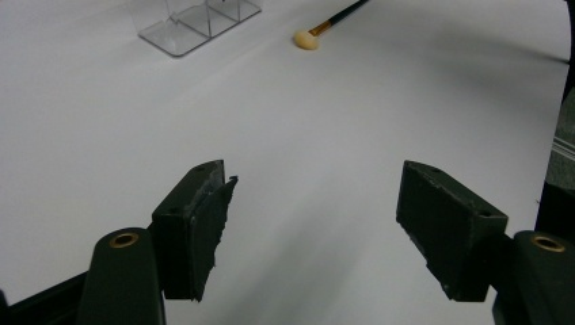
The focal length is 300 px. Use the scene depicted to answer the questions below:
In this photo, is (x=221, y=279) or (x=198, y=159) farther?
(x=198, y=159)

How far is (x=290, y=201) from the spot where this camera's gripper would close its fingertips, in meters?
0.090

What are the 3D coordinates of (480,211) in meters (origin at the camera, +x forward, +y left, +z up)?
(0.070, -0.046, -0.012)

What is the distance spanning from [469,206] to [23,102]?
0.974ft

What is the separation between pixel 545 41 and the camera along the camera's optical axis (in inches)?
14.14

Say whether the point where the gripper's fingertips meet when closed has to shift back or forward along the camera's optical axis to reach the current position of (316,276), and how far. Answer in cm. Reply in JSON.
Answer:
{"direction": "forward", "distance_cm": 6.1}

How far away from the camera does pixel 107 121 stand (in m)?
0.223

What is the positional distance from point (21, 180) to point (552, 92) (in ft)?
1.539

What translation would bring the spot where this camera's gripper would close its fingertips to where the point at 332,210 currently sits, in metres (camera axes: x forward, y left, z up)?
(0.087, -0.021, -0.025)

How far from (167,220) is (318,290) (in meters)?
0.127

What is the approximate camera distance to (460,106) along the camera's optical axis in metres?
0.276

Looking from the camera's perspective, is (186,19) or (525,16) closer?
(186,19)

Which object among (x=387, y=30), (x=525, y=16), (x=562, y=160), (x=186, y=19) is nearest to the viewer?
(x=186, y=19)

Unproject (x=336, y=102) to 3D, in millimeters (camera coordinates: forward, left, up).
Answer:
(261, -43, 54)

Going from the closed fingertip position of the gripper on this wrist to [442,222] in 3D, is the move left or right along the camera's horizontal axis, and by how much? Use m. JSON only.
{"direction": "right", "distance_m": 0.033}

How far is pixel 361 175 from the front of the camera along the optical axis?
0.219 meters

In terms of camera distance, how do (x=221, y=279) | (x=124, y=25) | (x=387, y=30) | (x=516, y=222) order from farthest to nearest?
(x=387, y=30)
(x=124, y=25)
(x=516, y=222)
(x=221, y=279)

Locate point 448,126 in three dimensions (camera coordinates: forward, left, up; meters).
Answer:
(0.259, -0.142, 0.032)

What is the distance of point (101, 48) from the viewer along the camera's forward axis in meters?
0.269

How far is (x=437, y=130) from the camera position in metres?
0.255

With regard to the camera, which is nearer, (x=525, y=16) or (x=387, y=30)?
(x=387, y=30)

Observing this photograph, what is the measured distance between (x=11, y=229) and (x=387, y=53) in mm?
338

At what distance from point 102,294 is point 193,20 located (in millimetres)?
263

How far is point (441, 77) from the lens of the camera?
297 millimetres

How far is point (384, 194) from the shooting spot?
212 millimetres

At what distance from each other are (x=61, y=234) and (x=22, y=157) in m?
0.070

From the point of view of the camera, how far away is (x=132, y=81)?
0.249m
